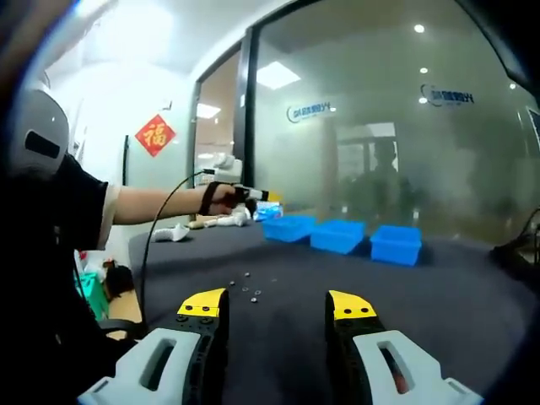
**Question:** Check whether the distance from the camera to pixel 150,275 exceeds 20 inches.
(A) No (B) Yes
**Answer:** A

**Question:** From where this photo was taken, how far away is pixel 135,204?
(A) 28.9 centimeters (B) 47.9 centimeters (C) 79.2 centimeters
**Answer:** A

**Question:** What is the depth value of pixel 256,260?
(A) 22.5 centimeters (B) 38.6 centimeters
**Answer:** B

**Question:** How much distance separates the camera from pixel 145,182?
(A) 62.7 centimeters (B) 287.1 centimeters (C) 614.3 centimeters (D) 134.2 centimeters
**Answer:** D

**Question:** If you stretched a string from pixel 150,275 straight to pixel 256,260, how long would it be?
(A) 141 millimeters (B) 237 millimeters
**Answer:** B

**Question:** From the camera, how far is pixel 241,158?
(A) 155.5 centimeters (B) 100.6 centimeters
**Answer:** B

